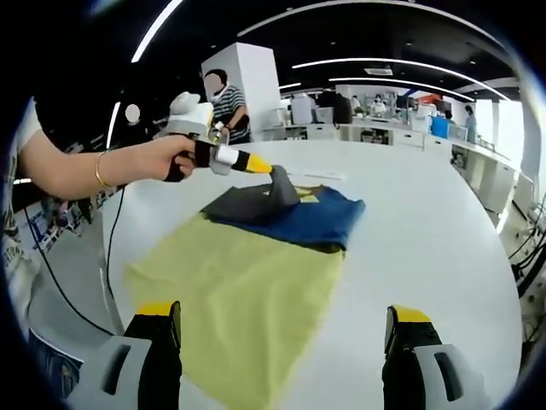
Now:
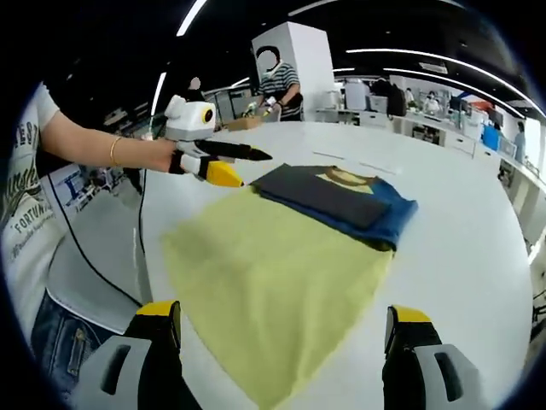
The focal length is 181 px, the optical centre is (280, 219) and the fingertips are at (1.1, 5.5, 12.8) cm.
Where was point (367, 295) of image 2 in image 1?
[322, 298]
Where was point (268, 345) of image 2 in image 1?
[236, 358]
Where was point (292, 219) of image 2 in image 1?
[242, 237]
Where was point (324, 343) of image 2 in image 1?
[289, 350]
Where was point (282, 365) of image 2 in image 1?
[255, 376]
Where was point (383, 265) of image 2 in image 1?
[335, 266]
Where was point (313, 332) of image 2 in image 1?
[276, 340]
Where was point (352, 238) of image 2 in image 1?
[302, 247]
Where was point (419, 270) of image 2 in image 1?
[373, 264]
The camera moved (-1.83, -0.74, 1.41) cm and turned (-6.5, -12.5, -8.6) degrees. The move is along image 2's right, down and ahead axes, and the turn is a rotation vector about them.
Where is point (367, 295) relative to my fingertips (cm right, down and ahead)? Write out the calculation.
In image 1: (322, 298)
Lens distortion: too large to triangulate
Estimated depth ≈ 17.3 cm
Right of the camera ≈ 9.7 cm
Down from the camera ≈ 8.4 cm
From the fingertips = (right, down, depth) - fingertips = (9.7, 8.4, 17.3) - (1.1, 5.5, 12.8) = (8.6, 2.9, 4.5) cm
If I closed now, would that point be between the fingertips? no
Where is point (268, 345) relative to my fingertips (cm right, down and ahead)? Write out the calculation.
In image 1: (236, 358)
Lens distortion: too large to triangulate
Estimated depth ≈ 15.1 cm
Right of the camera ≈ -1.2 cm
Down from the camera ≈ 12.7 cm
From the fingertips = (right, down, depth) - fingertips = (-1.2, 12.7, 15.1) - (1.1, 5.5, 12.8) = (-2.3, 7.2, 2.3) cm
If I closed now, would that point be between the fingertips? no
